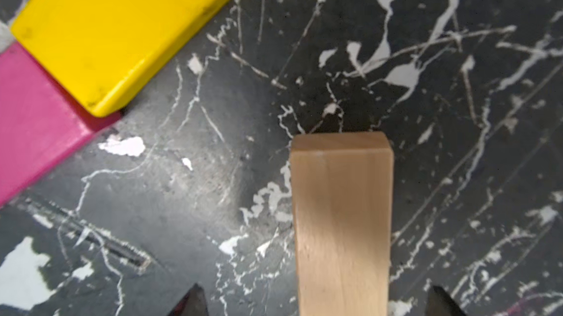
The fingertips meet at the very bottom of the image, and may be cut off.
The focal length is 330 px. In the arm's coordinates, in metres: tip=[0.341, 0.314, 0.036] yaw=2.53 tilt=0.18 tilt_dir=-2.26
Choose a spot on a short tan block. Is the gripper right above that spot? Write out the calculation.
Short tan block: pixel (342, 262)
Where the gripper would land: (319, 278)
Offset right in the image: about 0.007 m
Offset up in the image: about 0.006 m
Image right, in the arm's axes = (cos(yaw), sin(yaw)) = (cos(2.53), sin(2.53)) = (-0.819, 0.574)
Image up, in the arm's axes = (-sin(yaw), cos(yaw)) = (-0.574, -0.819)
Move = offset right * image right + offset up * image up = 0.007 * (-0.819, 0.574) + 0.006 * (-0.574, -0.819) = (-0.009, -0.001) m
Goal = tip + move = (0.341, 0.314) + (-0.009, -0.001) = (0.332, 0.313) m
Distance to move = sqrt((-0.009)^2 + (-0.001)^2) = 0.009 m
Lined up (within 0.02 m)? 0.009 < 0.02, so yes
